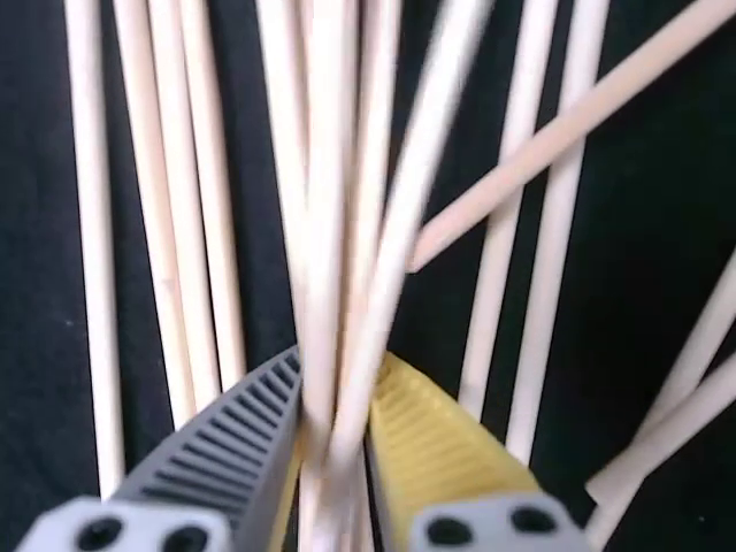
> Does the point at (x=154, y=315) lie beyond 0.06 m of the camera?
Yes.
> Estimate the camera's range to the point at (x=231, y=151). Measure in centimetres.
Approximately 11.0 cm.
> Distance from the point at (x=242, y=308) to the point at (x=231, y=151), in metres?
Somewhere around 0.036 m.
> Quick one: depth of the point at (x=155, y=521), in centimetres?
Its depth is about 7.1 cm.
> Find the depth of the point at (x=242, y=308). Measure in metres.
It's 0.121 m away.
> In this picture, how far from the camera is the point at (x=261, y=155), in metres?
Its depth is about 0.110 m.
